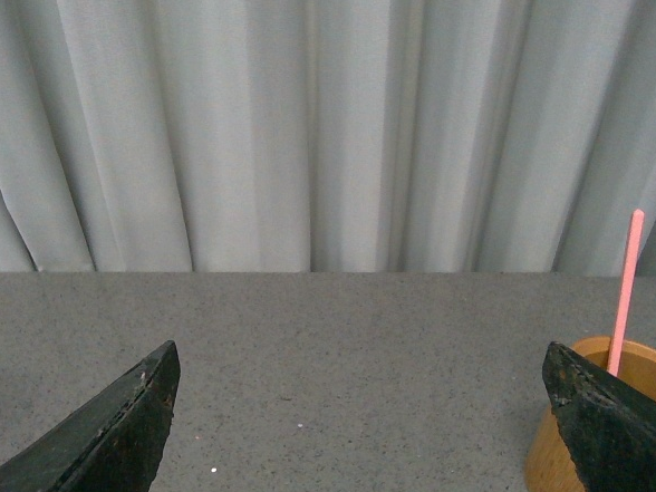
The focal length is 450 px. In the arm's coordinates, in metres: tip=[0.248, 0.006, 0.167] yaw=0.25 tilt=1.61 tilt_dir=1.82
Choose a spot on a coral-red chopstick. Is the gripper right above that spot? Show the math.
Coral-red chopstick: at (626, 293)
Spot straight below the gripper: below the picture
Error right in the picture ≈ 0.209 m
Error up in the picture ≈ 0.186 m
Picture right, in the arm's axes = (cos(yaw), sin(yaw)) = (cos(0.25), sin(0.25)) = (0.969, 0.247)
Picture up, in the arm's axes = (-sin(yaw), cos(yaw)) = (-0.247, 0.969)
Move = error right × picture right + error up × picture up = 0.209 × (0.969, 0.247) + 0.186 × (-0.247, 0.969) = (0.157, 0.232) m
New position = tip + move = (0.248, 0.006) + (0.157, 0.232) = (0.405, 0.238) m
Distance to move = √(0.157² + 0.232²) = 0.280 m
Lined up (within 0.02 m)? 0.280 ≥ 0.02, so no
